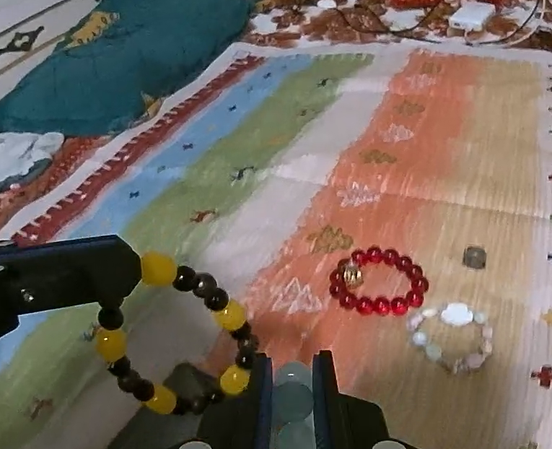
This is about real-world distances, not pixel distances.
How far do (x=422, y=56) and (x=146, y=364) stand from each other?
24.53 inches

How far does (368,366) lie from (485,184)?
22.9 centimetres

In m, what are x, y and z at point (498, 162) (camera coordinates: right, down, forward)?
(0.230, -0.068, 0.417)

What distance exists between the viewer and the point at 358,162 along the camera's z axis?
46.9cm

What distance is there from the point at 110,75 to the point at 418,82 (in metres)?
0.534

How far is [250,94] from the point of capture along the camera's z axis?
702 millimetres

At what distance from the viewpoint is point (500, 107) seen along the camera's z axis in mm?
506

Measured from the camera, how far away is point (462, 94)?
1.803ft

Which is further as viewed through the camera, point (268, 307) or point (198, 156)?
point (198, 156)

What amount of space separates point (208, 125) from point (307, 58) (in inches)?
10.11

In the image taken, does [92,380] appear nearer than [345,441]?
No

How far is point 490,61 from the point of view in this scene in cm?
62.0

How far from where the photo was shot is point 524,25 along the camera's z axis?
2.303ft

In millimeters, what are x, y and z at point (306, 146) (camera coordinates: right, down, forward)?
(35, -92, 520)

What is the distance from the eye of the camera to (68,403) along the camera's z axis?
0.291 metres

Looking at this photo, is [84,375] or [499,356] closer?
[499,356]

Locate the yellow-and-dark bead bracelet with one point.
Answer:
(185, 340)

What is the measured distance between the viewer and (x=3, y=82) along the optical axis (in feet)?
2.701
